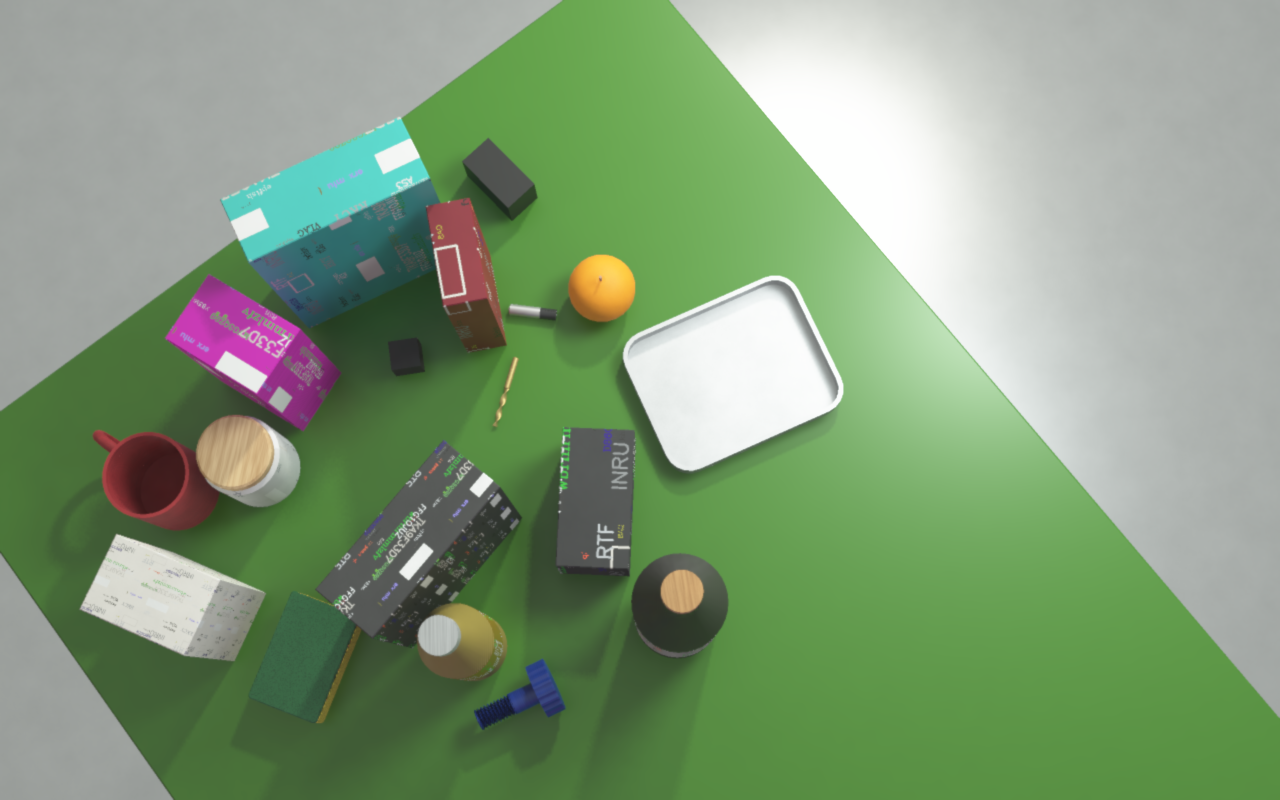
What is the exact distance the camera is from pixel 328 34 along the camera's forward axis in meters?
2.444

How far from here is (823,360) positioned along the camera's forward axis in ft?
4.708

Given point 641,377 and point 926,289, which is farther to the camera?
point 926,289

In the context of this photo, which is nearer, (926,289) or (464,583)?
(464,583)

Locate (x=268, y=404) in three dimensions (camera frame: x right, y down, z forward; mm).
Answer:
(-312, 4, 1305)

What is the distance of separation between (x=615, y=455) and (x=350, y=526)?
10.22 inches

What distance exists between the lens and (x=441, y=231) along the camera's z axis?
4.228ft

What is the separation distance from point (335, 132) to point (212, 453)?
1.190 meters

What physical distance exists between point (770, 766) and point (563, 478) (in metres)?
0.313

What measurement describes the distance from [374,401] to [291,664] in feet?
0.820

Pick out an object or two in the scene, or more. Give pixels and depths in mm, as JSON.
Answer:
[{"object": "jar", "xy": [248, 460], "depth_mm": 1319}, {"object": "battery", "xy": [533, 312], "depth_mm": 1439}]

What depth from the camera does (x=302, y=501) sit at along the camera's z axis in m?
1.418

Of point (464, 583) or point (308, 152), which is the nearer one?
point (464, 583)

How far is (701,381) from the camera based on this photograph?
4.700 feet

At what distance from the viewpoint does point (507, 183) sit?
143.3cm

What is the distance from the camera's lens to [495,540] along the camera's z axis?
53.97 inches

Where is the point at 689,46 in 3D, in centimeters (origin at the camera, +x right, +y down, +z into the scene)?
(4.8, -34.1, 150.0)

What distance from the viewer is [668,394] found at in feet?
4.693
